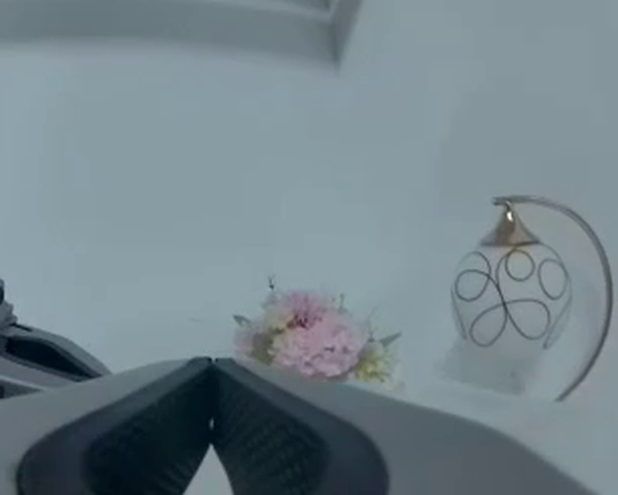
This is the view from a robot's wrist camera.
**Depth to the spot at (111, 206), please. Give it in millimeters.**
520 millimeters.

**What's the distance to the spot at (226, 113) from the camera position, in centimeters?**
64.0 centimeters.

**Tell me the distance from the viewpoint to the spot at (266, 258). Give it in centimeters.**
69.9 centimeters.

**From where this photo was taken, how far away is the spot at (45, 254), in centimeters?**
45.3 centimeters.

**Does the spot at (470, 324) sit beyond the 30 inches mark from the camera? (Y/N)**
N.

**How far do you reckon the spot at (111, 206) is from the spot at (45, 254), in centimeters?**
17.4 centimeters.

